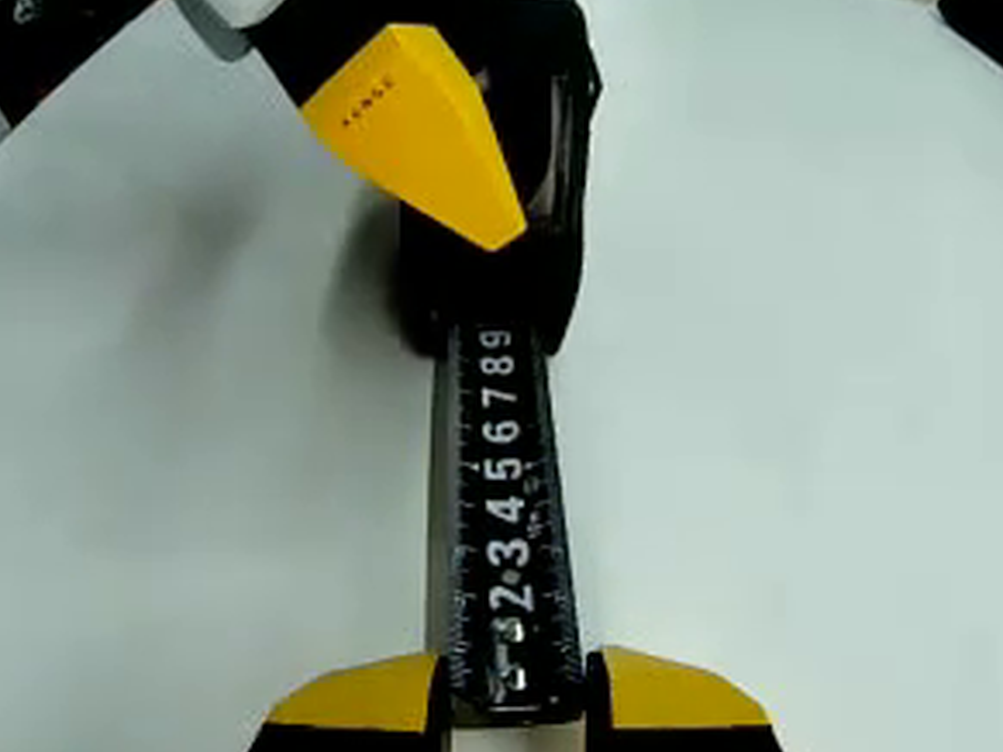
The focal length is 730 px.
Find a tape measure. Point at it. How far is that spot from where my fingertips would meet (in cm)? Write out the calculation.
Where the fingertips would meet: at (543, 623), depth ≈ 12.5 cm
Tape measure: at (515, 653), depth ≈ 11.1 cm
Forward = object depth - fingertip depth = 11.1 - 12.5 = -1.4 cm
Right of the fingertips ≈ -0.5 cm
Down from the fingertips ≈ -0.1 cm
Total distance = √(forward² + right² + down²) = √((-1.4)² + (-0.5)² + (-0.1)²) = 1.5 cm
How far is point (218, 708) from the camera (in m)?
0.115
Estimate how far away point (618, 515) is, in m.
0.158
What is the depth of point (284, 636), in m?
0.130
